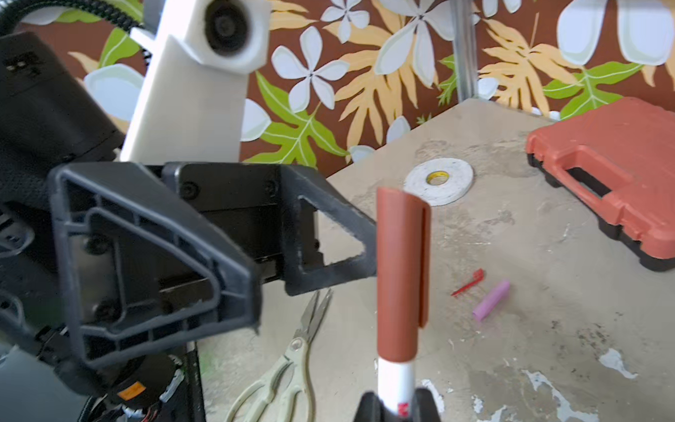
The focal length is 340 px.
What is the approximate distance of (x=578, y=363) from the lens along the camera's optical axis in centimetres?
29.3

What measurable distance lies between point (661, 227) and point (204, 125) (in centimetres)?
41.8

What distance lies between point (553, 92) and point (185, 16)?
2.287 ft

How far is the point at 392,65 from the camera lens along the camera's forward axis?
735mm

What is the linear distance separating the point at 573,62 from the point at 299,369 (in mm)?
647

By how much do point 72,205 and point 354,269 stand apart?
0.101 meters

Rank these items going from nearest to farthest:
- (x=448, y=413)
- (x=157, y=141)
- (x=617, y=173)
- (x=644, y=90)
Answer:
1. (x=157, y=141)
2. (x=448, y=413)
3. (x=617, y=173)
4. (x=644, y=90)

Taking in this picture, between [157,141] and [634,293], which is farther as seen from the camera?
[634,293]

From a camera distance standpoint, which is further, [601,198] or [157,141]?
[601,198]

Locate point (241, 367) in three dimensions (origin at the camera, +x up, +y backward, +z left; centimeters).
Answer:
(-18.4, -44.4, 11.6)

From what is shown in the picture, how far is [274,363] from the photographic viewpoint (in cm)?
42.9

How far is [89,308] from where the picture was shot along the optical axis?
0.127m

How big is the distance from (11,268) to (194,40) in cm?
19.6

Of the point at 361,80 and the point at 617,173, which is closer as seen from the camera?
the point at 617,173

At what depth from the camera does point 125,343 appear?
124mm

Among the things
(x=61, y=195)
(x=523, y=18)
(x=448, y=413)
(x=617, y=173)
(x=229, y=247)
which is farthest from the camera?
(x=523, y=18)

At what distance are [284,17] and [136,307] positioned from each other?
0.603 metres

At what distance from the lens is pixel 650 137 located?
397 mm

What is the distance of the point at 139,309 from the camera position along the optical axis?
0.130m

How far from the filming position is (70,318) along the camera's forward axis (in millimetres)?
128

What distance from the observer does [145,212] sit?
111 millimetres

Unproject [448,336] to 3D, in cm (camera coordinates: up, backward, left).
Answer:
(-13.4, -36.6, -12.7)

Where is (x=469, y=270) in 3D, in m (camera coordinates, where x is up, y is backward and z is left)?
(-0.073, -0.422, -0.176)
